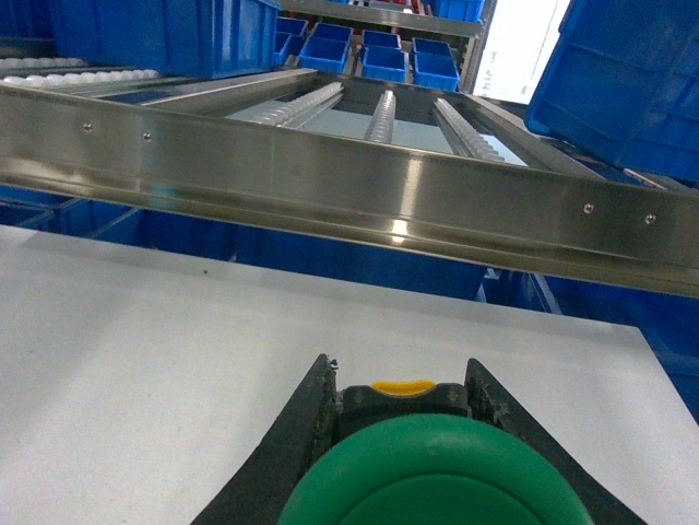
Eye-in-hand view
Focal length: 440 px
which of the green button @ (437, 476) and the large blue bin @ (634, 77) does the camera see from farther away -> the large blue bin
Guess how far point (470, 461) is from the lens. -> roughly 7.4cm
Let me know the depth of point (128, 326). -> roughly 41.5cm
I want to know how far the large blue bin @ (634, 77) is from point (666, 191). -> roughly 14.1cm
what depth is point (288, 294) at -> roughly 47.8cm
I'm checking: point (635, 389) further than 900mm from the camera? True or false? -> false
